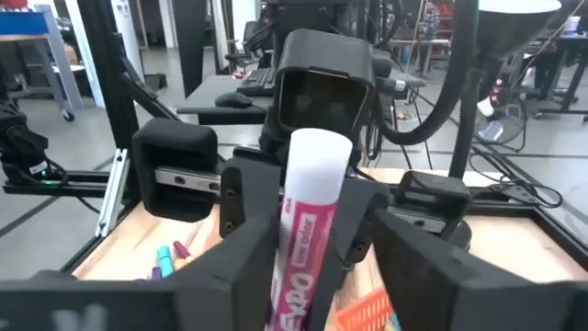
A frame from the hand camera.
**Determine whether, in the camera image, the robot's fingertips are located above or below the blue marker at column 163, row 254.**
above

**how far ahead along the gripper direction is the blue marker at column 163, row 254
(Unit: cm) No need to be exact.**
25

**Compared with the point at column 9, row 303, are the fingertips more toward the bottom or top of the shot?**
top

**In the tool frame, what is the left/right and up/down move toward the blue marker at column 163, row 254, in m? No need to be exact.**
left: 0.20 and down: 0.21

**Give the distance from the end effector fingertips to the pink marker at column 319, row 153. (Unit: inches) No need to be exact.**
1

